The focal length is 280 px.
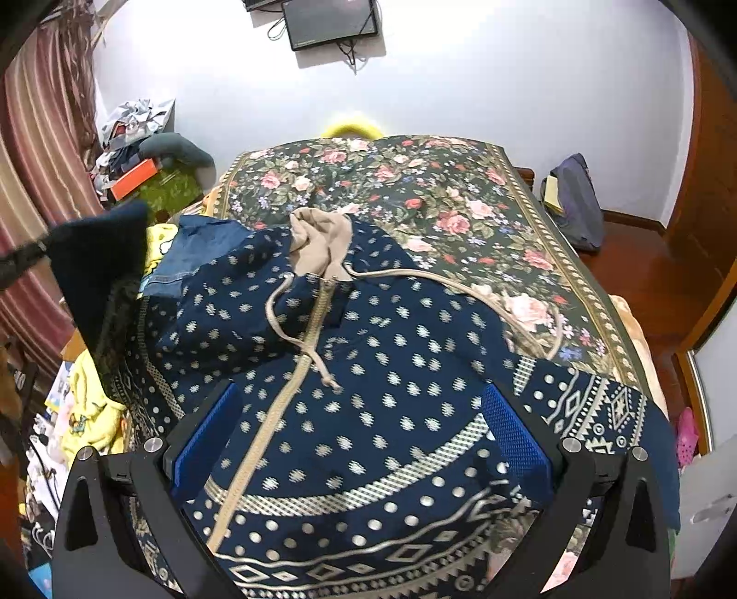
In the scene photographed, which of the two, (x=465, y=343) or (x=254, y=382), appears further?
(x=254, y=382)

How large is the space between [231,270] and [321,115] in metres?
1.26

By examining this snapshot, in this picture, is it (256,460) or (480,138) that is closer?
(256,460)

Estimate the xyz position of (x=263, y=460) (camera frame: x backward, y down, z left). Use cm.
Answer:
(-20.0, 12.8, 8.0)

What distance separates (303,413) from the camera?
236mm

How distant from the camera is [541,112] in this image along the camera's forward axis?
3.014ft

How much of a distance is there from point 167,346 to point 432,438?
0.29m

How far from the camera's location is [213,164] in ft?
4.66

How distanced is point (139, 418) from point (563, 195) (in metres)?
1.62

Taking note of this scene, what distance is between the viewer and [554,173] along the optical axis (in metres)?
1.08

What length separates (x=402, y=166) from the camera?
22.10 inches

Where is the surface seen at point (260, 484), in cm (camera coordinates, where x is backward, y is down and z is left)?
(-18.2, 14.2, 7.9)

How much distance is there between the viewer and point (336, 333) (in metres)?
0.29

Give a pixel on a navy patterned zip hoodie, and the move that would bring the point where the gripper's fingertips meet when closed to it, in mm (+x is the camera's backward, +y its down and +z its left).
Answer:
(382,392), offset (-109, 39, -18)

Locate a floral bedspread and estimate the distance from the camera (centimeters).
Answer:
(414, 184), 48.1 centimeters

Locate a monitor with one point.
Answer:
(332,20)

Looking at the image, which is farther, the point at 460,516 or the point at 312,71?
the point at 312,71

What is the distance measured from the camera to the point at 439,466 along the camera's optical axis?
0.602ft

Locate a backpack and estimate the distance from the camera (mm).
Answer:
(575, 202), 991 mm

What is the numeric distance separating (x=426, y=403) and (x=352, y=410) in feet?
0.21

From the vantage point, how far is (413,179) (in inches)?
19.25
